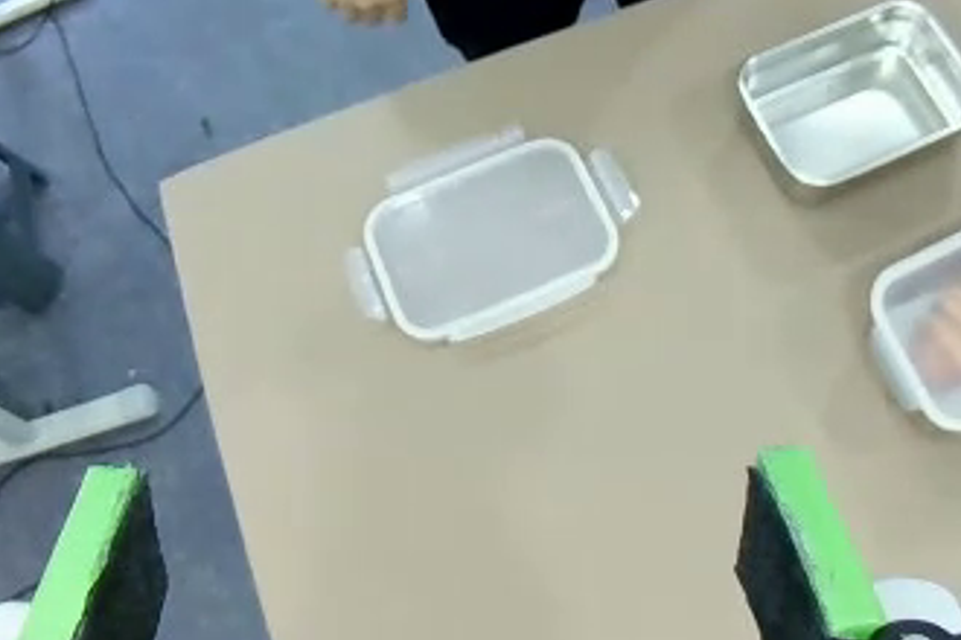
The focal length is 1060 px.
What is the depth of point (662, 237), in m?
0.818
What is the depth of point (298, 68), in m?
2.032
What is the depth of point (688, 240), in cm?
81.3
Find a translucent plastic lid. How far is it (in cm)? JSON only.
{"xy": [502, 228], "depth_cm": 83.6}
